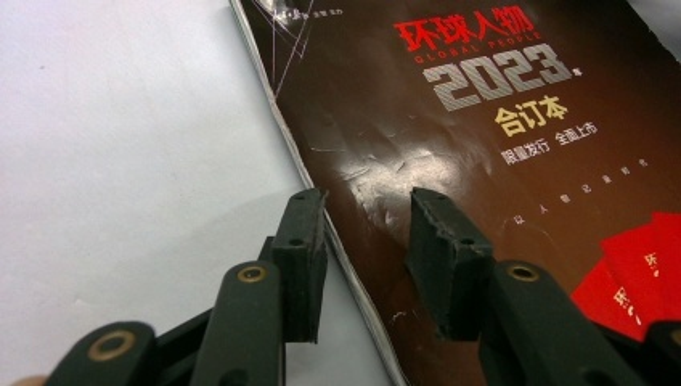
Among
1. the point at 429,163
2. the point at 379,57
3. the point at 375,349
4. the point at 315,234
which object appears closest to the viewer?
the point at 315,234

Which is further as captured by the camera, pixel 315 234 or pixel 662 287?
pixel 662 287

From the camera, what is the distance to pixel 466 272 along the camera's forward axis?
70 millimetres

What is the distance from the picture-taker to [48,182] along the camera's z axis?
0.361 feet

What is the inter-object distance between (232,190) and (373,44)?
0.09 meters

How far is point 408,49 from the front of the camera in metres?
0.16

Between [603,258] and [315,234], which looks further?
[603,258]

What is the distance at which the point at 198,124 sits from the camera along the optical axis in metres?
0.13

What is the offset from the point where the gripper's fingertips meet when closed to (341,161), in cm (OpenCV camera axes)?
(-0.9, -1.8, 0.1)

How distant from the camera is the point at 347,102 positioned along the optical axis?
0.13m

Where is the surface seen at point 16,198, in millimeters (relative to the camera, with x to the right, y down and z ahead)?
(-99, 2, 106)

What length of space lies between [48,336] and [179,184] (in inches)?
2.24

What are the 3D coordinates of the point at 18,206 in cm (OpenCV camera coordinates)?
(-9.8, 0.4, 10.6)

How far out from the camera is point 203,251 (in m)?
0.12

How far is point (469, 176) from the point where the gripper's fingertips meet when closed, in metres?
0.05

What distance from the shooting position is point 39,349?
98 mm

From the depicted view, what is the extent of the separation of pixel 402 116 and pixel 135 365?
0.374ft

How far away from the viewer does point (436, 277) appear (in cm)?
8.0

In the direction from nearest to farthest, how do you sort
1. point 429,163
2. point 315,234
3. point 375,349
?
1. point 315,234
2. point 375,349
3. point 429,163

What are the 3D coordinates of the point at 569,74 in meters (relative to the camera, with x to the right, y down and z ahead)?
(0.118, -0.061, 0.178)

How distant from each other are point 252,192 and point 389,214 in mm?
52

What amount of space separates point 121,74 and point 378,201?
10.7 centimetres

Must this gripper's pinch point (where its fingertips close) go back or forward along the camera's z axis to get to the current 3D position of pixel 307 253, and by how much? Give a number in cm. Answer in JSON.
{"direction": "back", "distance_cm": 4.4}

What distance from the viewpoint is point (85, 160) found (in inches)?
4.55

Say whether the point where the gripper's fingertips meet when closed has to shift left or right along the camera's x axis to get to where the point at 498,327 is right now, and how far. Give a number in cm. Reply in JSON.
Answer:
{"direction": "right", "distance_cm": 2.0}

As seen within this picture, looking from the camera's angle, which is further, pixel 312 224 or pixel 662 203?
pixel 662 203
